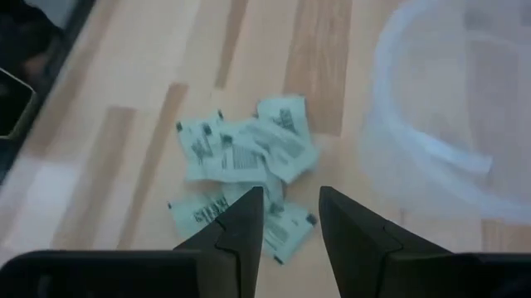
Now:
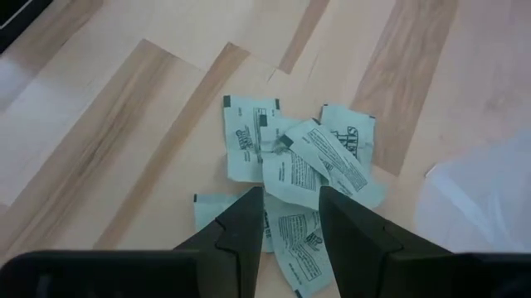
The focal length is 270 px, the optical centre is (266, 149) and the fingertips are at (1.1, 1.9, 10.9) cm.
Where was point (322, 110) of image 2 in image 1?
[257, 106]
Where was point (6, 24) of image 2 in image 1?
[12, 133]
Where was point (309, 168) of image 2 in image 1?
[250, 153]
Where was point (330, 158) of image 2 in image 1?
[268, 140]
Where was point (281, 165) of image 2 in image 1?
[223, 157]
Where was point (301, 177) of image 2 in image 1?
[242, 161]
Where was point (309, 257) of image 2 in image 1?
[274, 224]
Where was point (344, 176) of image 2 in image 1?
[282, 150]
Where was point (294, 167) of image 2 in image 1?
[235, 156]
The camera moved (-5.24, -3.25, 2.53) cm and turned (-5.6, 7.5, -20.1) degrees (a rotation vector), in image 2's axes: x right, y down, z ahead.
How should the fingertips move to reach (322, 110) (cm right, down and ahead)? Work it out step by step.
Match in image 1: (257, 106)
Lens distortion: small
Corrected for the turn = (257, 106) rotated by (5.6, -7.5, 20.1) degrees = (242, 72)
Disparity in x = 242 − 322 = -80 px
Pixels from centre = 242 − 266 = -24 px
Depth = (focal length × move right − pixels from centre × move ahead) ÷ disparity = (270 × (-5.24) − (-24) × 2.53) ÷ (-80) = (-1414.8 − (-60.72)) ÷ (-80) = -1354.08 ÷ (-80) = 16.9 cm
Right of the camera = (x − centre x) × depth ÷ focal length = (322 − 266) × 16.9 ÷ 270 = 3.5 cm
Down from the camera = (y − centre y) × depth ÷ focal length = (110 − 149) × 16.9 ÷ 270 = -2.4 cm
Offset = (right, down, depth) − fingertips = (3.5, -2.4, 16.9) − (1.1, 1.9, 10.9) = (2.4, -4.3, 6.0) cm
Would closing now pinch that exact spot? no
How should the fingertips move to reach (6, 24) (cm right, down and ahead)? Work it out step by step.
Match in image 1: (12, 133)
Lens distortion: too large to triangulate
Estimated depth ≈ 14.0 cm
Right of the camera ≈ -13.7 cm
Down from the camera ≈ -6.6 cm
Offset = (right, down, depth) − fingertips = (-13.7, -6.6, 14.0) − (1.1, 1.9, 10.9) = (-14.8, -8.5, 3.1) cm
Would closing now pinch that exact spot? no
